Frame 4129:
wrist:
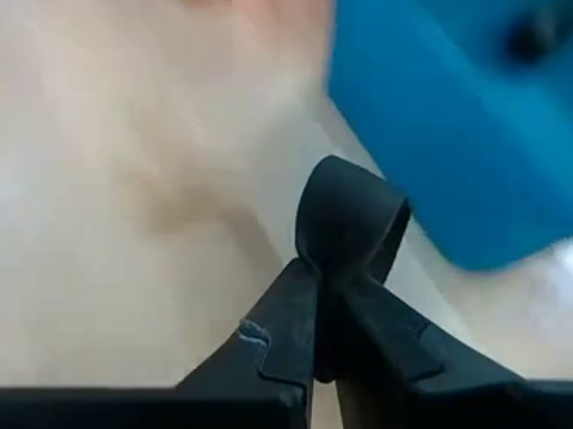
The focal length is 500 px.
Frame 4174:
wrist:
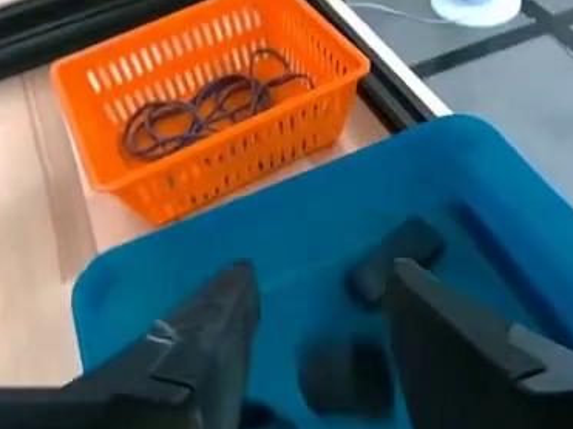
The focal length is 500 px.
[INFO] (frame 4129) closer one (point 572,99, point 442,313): Point 442,313
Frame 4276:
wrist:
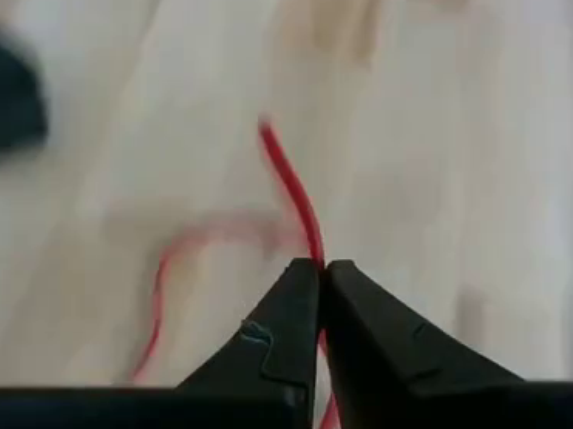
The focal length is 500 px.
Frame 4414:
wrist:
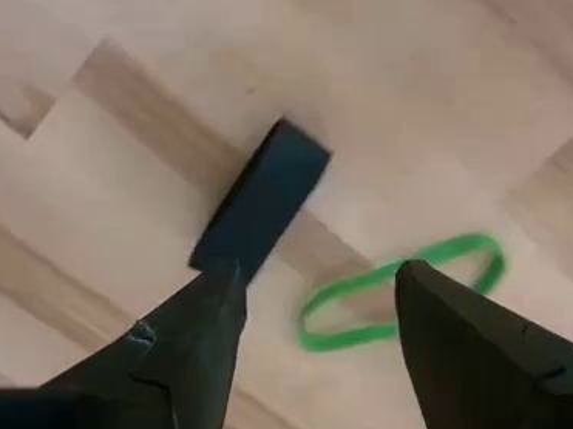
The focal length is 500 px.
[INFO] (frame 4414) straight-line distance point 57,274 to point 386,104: 127 millimetres
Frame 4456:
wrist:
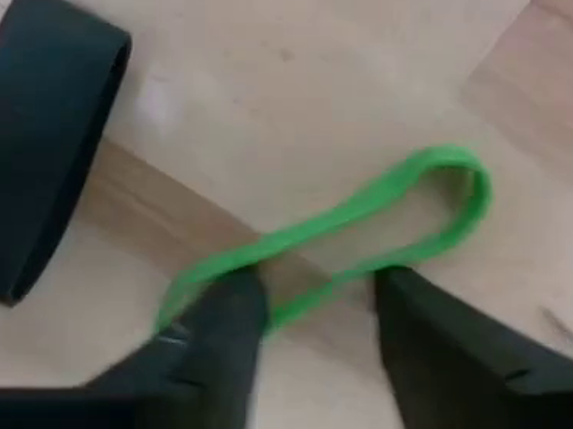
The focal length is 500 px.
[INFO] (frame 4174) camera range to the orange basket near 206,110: 322 millimetres
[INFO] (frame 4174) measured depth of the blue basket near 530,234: 212 millimetres
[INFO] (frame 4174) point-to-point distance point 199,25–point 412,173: 170 millimetres
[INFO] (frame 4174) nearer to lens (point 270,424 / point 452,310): Point 452,310
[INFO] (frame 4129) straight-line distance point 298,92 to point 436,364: 162 millimetres
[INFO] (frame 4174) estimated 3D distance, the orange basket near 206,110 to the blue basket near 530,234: 204 millimetres
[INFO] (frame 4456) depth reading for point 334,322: 93 millimetres
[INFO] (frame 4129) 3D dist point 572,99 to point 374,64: 126 millimetres
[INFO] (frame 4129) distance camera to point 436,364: 64 millimetres
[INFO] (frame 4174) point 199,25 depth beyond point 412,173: 77 millimetres
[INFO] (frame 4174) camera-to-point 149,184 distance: 241 millimetres
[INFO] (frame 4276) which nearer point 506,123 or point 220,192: Point 220,192
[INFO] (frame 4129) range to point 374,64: 169 millimetres
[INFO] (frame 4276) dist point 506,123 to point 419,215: 62 millimetres
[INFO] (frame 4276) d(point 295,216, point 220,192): 27 millimetres
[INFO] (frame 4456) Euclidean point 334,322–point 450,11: 56 millimetres
